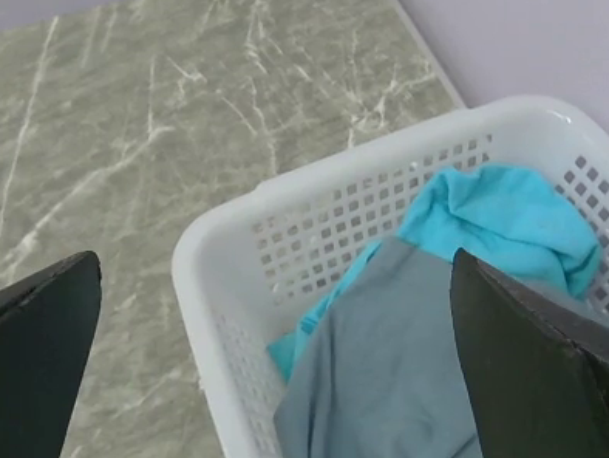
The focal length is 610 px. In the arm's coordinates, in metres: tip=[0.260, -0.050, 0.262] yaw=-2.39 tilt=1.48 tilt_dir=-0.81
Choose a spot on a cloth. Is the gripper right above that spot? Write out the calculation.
Cloth: at (503, 212)
Spot straight below the gripper: (323, 447)
Offset right in the image: about 0.116 m
Offset up in the image: about 0.136 m
Image right, in the arm's axes = (cos(yaw), sin(yaw)) = (cos(-2.39), sin(-2.39)) = (-0.731, -0.683)
Image up, in the arm's axes = (-sin(yaw), cos(yaw)) = (0.683, -0.731)
Move = offset right * image right + offset up * image up = 0.116 * (-0.731, -0.683) + 0.136 * (0.683, -0.731) = (0.008, -0.179) m
New position = tip + move = (0.260, -0.050) + (0.008, -0.179) = (0.268, -0.229) m
Length of the move = sqrt(0.008^2 + (-0.179)^2) = 0.179 m
Lined up (within 0.02 m)? 0.179 >= 0.02, so no
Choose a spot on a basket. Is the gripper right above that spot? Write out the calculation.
Basket: at (258, 257)
Spot straight below the gripper: (323, 447)
Offset right in the image: about -0.035 m
Offset up in the image: about 0.107 m
Image right, in the arm's axes = (cos(yaw), sin(yaw)) = (cos(-2.39), sin(-2.39)) = (-0.731, -0.683)
Image up, in the arm's axes = (-sin(yaw), cos(yaw)) = (0.683, -0.731)
Move = offset right * image right + offset up * image up = -0.035 * (-0.731, -0.683) + 0.107 * (0.683, -0.731) = (0.099, -0.054) m
New position = tip + move = (0.260, -0.050) + (0.099, -0.054) = (0.359, -0.104) m
Length of the move = sqrt(0.099^2 + (-0.054)^2) = 0.113 m
Lined up (within 0.02 m)? 0.113 >= 0.02, so no
